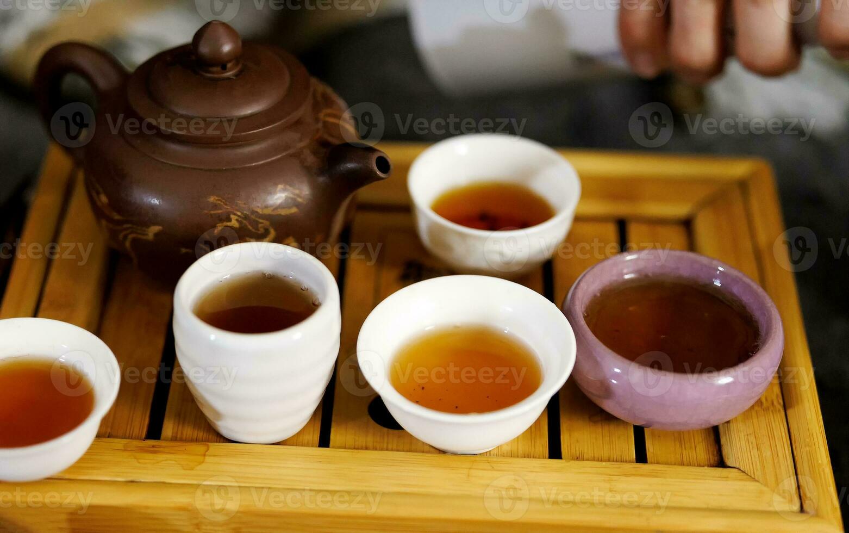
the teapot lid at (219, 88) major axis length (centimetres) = 6.1
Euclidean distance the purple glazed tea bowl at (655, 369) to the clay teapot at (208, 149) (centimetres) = 16.4
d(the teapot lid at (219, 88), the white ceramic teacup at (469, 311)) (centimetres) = 11.4
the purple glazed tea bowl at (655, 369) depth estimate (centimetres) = 38.7
